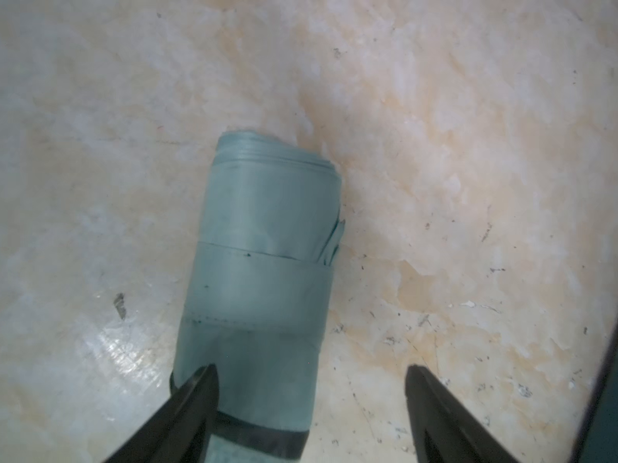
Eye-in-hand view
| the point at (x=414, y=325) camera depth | 17.7 centimeters |
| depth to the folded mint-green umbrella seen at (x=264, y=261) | 11.3 centimeters |
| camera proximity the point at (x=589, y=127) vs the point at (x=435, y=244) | the point at (x=435, y=244) |
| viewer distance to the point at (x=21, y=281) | 12.6 centimeters |
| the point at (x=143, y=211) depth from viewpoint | 14.3 centimeters |
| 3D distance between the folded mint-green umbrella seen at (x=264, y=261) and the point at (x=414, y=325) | 12.3 centimeters |
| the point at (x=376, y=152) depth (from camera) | 18.5 centimeters |
